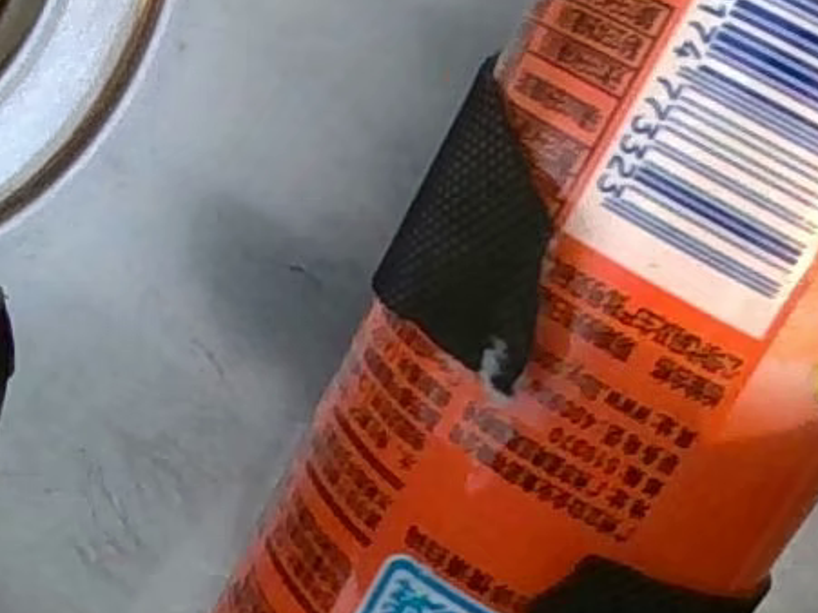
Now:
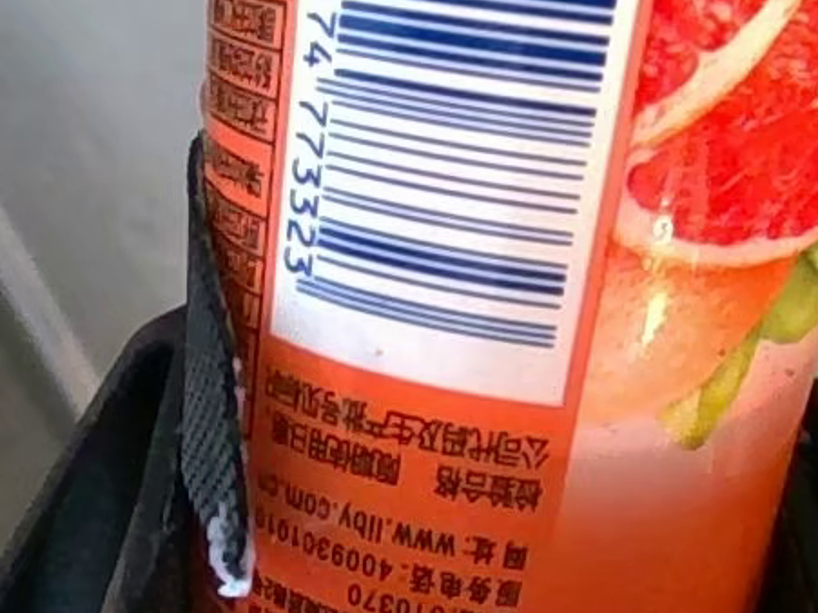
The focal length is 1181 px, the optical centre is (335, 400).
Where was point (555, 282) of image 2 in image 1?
moved
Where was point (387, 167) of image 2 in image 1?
moved
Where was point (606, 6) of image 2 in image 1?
moved
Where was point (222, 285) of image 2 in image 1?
on the gripper
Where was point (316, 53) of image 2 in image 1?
moved
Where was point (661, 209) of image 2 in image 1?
moved
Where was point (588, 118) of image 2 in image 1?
moved
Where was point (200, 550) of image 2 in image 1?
on the gripper
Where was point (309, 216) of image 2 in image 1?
moved
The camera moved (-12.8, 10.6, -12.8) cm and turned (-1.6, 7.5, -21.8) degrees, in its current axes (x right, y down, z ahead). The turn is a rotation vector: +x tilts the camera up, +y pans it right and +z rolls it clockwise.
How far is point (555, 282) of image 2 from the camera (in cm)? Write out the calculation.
In image 1: it moved, so can't triangulate
Estimated depth ≈ 6.9 cm
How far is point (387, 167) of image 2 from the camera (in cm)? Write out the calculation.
In image 1: it moved, so can't triangulate
Estimated depth ≈ 7.0 cm
